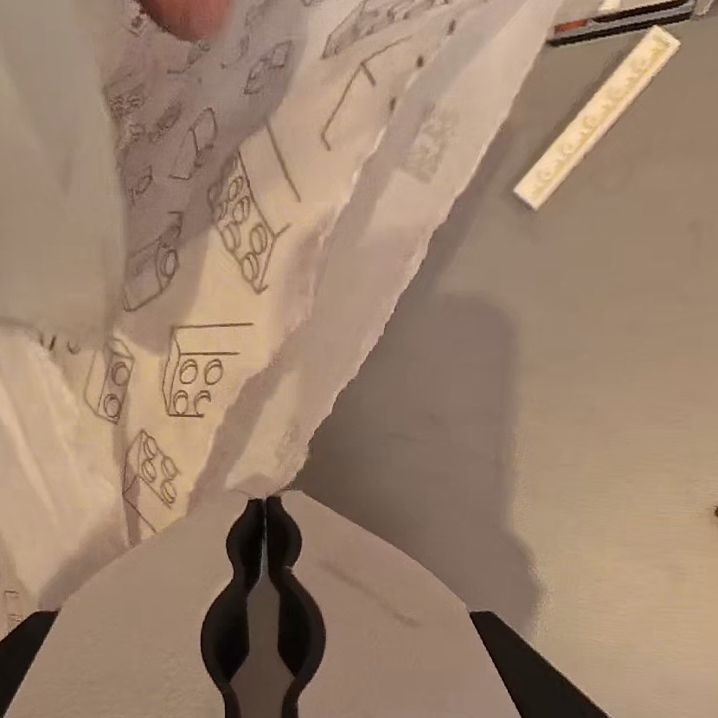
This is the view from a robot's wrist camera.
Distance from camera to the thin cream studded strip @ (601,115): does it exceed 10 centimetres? yes
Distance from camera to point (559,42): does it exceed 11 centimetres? yes
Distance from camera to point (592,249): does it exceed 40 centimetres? no
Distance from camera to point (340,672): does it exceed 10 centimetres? no
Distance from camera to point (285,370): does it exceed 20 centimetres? no
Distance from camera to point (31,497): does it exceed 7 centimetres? yes
